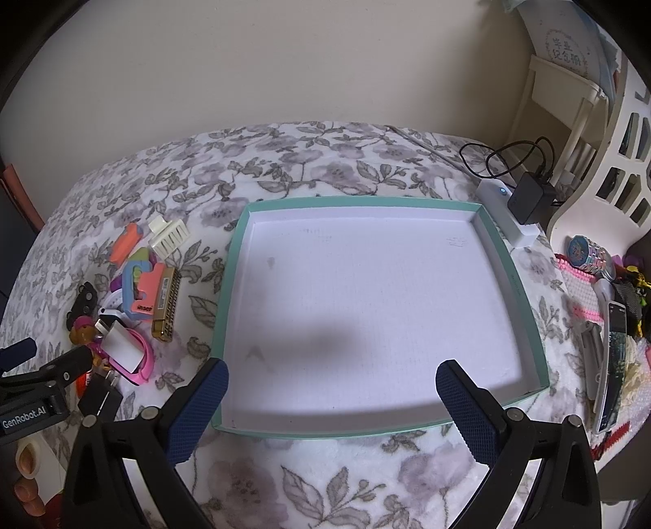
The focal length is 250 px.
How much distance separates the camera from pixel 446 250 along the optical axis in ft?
0.864

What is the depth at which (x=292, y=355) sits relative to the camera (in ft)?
0.681

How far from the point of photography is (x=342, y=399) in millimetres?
188

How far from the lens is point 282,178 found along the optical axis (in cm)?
33.6

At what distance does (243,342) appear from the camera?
0.213 meters

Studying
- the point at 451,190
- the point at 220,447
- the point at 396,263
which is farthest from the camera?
the point at 451,190

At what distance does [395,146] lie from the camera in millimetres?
387

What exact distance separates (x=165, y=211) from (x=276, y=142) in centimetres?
23.4

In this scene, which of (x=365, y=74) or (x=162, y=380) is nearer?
(x=162, y=380)

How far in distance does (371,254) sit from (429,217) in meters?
0.100

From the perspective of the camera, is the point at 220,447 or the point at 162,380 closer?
the point at 220,447

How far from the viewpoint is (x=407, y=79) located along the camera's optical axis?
0.371 meters

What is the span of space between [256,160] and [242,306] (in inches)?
10.62

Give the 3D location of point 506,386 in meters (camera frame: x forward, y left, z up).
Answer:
(0.182, -0.169, -0.096)

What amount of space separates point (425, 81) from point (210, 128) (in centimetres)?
50.3

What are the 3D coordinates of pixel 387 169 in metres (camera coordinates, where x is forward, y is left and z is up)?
(0.340, -0.087, 0.177)

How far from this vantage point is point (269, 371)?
200 millimetres

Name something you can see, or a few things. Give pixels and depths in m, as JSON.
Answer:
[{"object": "tray", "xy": [228, 285], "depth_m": 0.218}]
